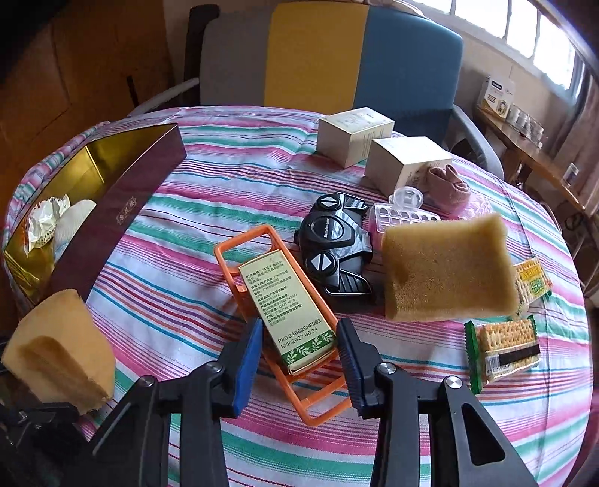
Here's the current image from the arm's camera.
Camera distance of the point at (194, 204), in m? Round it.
~0.22 metres.

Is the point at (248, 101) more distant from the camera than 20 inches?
Yes.

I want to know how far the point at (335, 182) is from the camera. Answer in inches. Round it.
~9 inches.

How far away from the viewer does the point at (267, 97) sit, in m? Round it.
~0.78 metres.

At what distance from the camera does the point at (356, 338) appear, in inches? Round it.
~4 inches.

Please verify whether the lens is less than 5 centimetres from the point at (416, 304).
No.

